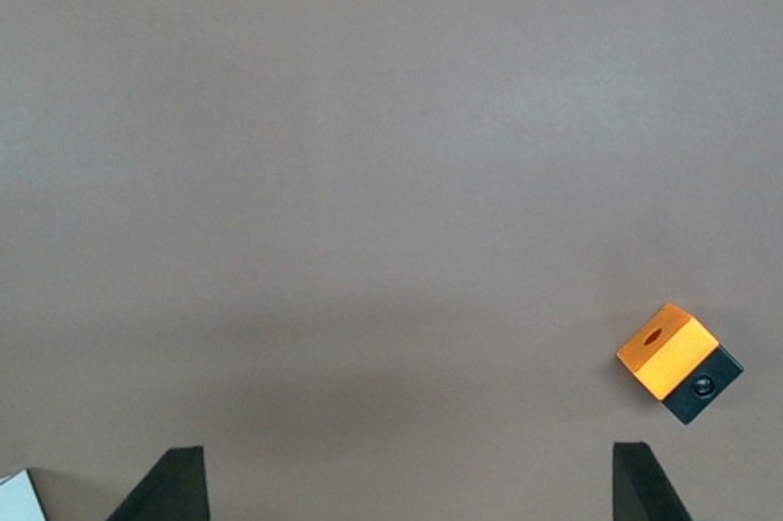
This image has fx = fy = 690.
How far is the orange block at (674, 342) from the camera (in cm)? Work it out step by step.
Physical size ~ 7.2 cm
Endpoints: (638, 379), (697, 320)
Size in the image = sqrt((697 - 638)**2 + (379 - 320)**2) = 83 px
Distance = focal length * physical size / size in the image = 690 * 7.2 / 83 = 59.9 cm
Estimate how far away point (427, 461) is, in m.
0.670
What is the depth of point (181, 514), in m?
0.135
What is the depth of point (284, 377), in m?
0.669
